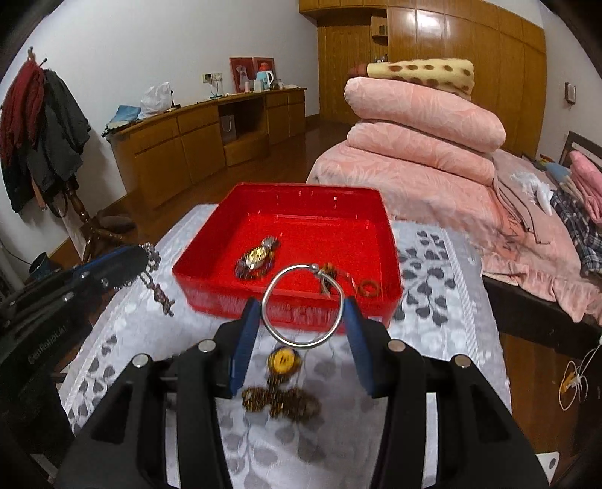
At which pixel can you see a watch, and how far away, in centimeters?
(258, 255), 32.9 centimeters

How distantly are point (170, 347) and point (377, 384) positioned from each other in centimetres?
25.8

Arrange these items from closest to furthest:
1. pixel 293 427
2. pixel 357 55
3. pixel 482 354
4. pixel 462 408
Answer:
1. pixel 462 408
2. pixel 293 427
3. pixel 482 354
4. pixel 357 55

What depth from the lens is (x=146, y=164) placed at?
1.191m

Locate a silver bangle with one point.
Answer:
(303, 306)

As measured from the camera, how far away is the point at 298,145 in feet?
7.630

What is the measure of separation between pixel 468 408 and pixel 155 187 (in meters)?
1.715

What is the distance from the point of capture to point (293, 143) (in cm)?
237.5

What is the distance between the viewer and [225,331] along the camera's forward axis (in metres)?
0.087

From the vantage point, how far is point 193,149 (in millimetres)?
1473

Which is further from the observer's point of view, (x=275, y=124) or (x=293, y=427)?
(x=275, y=124)

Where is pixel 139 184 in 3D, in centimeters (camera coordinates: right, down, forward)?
(-109.4, -41.8, 123.7)

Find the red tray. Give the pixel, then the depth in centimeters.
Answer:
(210,240), 31.4 centimeters

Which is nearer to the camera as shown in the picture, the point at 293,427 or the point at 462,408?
the point at 462,408

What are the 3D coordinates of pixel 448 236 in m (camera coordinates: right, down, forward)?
(0.270, -0.020, 0.367)

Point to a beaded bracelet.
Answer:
(279, 404)

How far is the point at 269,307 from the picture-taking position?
0.743ft

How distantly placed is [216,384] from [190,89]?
235.9 centimetres

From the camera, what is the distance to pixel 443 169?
73.4cm

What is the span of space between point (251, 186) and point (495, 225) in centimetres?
71.1

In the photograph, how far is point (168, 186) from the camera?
4.606ft
